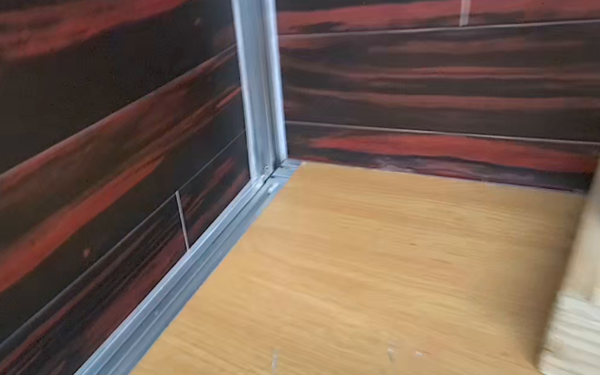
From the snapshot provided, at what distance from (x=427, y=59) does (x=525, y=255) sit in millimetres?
205

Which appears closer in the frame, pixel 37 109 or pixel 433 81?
pixel 37 109

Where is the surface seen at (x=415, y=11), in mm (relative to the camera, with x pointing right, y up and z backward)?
(111, 169, -460)

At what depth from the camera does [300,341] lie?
32.7 centimetres

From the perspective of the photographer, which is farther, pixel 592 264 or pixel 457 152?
pixel 457 152

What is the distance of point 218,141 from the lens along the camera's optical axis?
1.857ft

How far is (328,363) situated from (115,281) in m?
0.24

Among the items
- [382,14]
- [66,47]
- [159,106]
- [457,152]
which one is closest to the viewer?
[66,47]

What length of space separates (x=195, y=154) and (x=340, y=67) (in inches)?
7.97

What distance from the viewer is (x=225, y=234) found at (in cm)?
44.4

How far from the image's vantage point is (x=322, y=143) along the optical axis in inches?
22.53

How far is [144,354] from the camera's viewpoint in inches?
12.36

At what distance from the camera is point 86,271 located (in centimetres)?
36.5

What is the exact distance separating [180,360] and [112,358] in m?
0.06

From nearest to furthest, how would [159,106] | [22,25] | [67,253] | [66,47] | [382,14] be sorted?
[22,25] < [66,47] < [67,253] < [159,106] < [382,14]

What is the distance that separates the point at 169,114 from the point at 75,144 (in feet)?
0.46

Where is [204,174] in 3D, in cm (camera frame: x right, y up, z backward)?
(-13.1, 1.6, -54.4)

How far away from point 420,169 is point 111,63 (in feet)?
1.23

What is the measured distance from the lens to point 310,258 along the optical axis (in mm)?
408

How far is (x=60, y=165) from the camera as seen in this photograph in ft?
1.05

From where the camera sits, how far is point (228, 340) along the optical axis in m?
0.33

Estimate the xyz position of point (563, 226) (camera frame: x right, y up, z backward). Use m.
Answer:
(0.230, -0.033, -0.435)

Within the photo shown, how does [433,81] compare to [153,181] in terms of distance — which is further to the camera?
[433,81]
